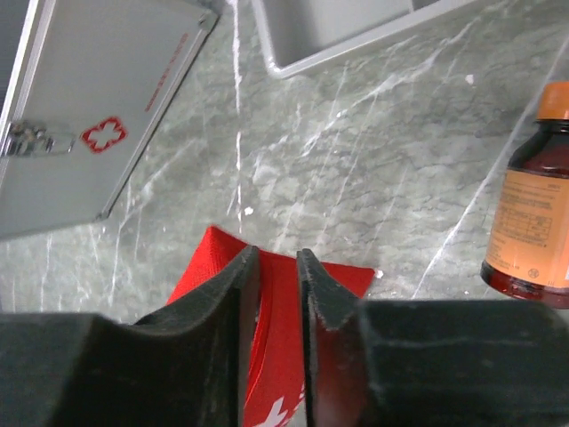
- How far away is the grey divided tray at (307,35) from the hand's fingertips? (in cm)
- About 15.6 centimeters.
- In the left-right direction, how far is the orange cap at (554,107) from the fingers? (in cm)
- 11.9 centimeters to the right.
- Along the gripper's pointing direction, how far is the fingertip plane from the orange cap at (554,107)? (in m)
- About 0.051 meters.
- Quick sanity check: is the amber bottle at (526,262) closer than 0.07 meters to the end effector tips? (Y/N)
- N.
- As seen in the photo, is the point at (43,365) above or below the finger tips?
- Below.
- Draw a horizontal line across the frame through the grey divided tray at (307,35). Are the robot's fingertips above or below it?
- Below.
